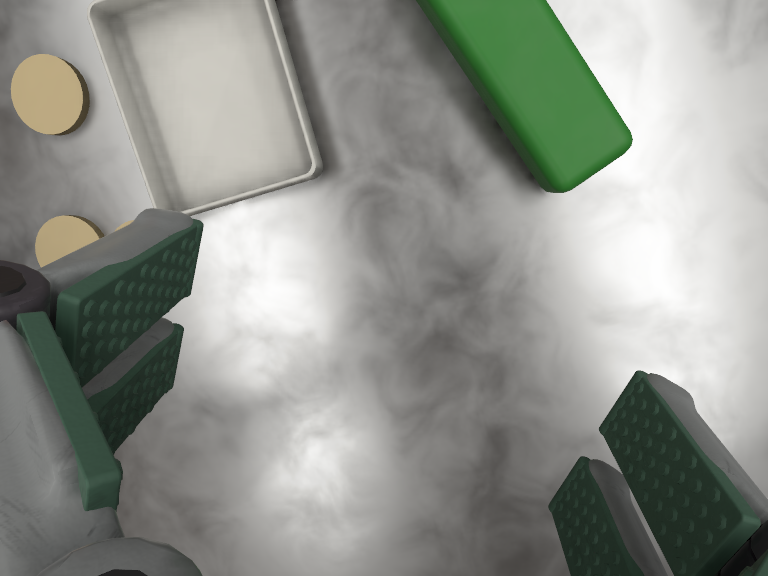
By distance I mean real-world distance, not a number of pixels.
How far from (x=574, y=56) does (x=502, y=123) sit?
0.060 meters

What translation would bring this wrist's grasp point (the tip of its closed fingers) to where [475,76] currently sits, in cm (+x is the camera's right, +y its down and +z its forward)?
(5.9, -16.5, 20.2)

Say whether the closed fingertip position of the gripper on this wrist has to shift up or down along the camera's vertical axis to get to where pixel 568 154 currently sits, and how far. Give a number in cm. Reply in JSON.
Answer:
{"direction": "up", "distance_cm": 11.0}

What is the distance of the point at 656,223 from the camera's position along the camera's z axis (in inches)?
14.84

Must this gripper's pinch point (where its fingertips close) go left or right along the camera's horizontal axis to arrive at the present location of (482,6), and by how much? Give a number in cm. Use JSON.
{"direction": "right", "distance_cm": 5.9}

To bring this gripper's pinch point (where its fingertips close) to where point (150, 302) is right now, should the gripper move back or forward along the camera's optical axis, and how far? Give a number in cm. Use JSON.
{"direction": "back", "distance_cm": 2.9}

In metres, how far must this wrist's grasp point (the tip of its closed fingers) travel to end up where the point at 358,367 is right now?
0.290

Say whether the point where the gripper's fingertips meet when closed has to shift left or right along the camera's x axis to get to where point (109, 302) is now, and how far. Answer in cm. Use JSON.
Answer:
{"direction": "left", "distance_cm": 5.0}

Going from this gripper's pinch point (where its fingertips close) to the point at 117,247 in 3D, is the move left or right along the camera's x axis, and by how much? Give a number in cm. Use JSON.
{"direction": "left", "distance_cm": 5.3}

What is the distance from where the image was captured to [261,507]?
452 millimetres

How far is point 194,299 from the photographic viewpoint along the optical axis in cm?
42.2

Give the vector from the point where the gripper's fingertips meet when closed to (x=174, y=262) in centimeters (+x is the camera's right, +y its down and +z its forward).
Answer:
(-4.8, -2.9, -2.5)

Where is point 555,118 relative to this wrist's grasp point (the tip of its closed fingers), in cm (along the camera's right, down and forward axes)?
(10.8, -13.3, 19.0)

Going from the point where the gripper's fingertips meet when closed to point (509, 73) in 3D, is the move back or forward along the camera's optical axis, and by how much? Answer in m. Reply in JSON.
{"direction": "forward", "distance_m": 0.187}

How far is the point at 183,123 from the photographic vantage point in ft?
1.291

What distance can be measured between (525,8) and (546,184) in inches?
4.36

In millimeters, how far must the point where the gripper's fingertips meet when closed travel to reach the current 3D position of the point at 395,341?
279

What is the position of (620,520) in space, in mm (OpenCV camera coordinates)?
(56, 55, 120)

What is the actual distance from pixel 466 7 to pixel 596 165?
0.130 meters

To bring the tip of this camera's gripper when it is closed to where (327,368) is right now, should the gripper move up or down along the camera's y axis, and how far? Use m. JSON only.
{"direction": "down", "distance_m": 0.044}
